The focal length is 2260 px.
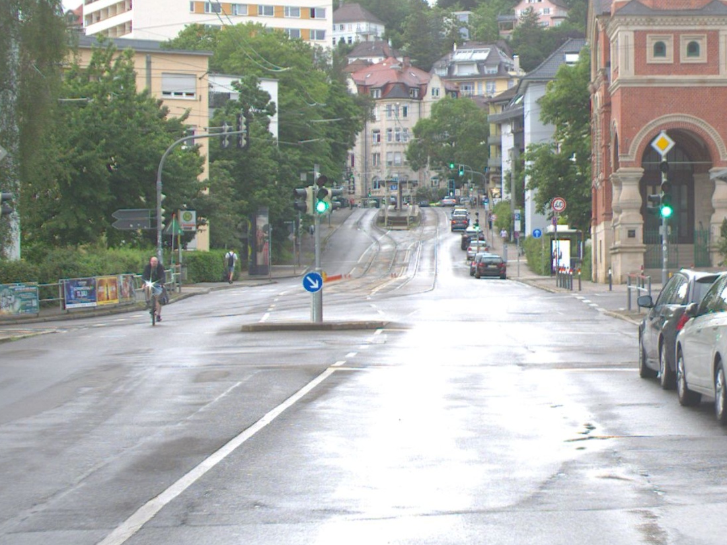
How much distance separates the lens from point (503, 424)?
72.7 ft

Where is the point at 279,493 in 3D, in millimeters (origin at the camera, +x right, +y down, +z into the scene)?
(-592, 1544, 15985)

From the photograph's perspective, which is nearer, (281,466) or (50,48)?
(281,466)

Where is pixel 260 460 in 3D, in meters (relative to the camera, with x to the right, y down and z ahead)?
(-0.84, 1.52, 18.49)

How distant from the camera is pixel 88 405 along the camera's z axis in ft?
84.0

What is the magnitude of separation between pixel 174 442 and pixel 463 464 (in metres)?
3.28

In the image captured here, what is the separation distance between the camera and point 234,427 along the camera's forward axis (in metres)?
21.9

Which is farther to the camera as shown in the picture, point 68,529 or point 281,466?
point 281,466

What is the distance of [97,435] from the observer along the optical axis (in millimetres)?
20912

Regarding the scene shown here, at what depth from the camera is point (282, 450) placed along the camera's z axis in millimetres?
19279

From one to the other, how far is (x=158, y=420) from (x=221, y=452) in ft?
12.6

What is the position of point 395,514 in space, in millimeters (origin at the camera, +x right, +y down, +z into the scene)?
(204, 1546, 14541)

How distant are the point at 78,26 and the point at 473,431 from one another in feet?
167

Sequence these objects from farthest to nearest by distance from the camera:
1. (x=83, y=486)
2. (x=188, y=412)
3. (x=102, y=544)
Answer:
(x=188, y=412), (x=83, y=486), (x=102, y=544)

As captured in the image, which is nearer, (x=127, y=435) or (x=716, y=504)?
(x=716, y=504)

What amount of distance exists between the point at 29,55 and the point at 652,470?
54.7m

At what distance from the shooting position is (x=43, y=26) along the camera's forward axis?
70.1 m

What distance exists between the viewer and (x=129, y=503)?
50.2 feet

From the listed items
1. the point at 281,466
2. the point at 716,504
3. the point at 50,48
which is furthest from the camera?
the point at 50,48

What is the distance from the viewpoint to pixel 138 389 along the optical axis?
28.7m

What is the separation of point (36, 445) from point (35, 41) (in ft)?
169

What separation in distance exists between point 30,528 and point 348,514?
6.89ft

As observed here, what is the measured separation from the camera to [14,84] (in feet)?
231
